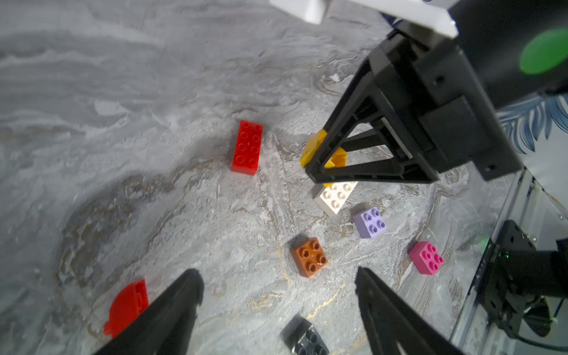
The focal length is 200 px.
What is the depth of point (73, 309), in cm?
17.0
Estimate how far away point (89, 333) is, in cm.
16.8
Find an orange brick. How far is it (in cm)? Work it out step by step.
Pixel: (308, 254)
Opposite edges: (296, 264), (323, 252)
Span in pixels = √((323 - 296)² + (264 - 252)²) = 30 px
Actual span ≈ 3.5 cm
Distance from the camera = focal length · actual span / span in pixels = 200 · 3.5 / 30 = 23.3 cm
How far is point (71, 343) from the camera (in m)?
0.163
